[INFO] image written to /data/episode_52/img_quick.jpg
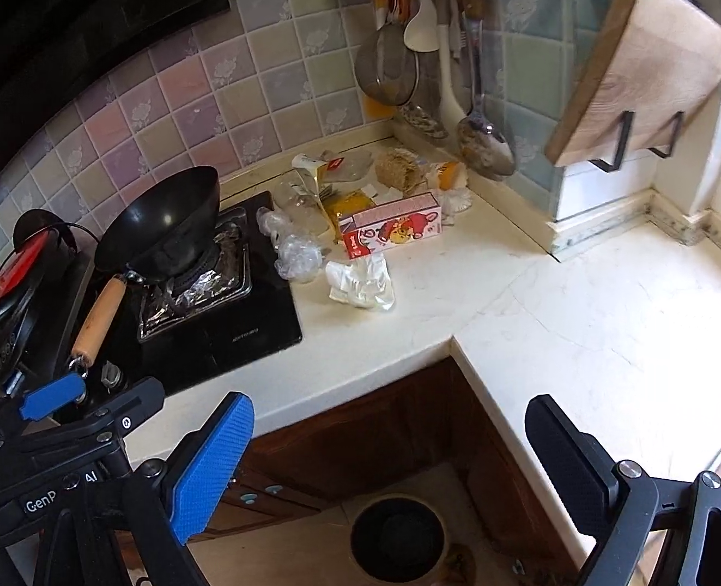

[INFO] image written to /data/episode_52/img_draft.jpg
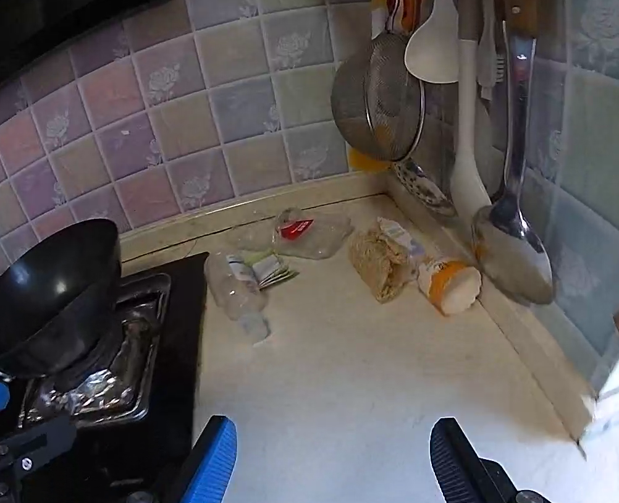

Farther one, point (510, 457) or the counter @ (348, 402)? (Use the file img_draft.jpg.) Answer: counter @ (348, 402)
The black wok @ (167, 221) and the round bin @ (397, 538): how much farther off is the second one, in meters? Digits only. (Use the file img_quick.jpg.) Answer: 0.235
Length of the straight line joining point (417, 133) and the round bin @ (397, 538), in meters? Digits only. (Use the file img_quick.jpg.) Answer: 1.016
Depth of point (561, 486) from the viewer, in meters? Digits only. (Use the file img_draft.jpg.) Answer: 0.216
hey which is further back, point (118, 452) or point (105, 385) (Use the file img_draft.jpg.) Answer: point (105, 385)
